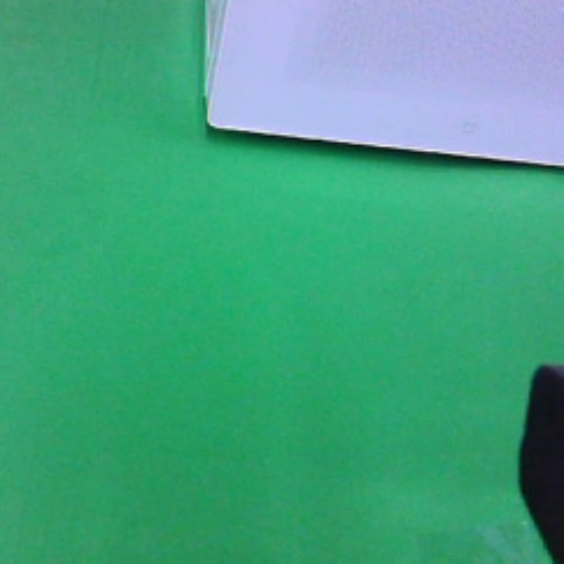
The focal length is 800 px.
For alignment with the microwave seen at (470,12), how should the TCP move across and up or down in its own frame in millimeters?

153 millimeters right, 22 millimeters up

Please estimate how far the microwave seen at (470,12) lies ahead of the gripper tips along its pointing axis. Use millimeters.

360 millimeters

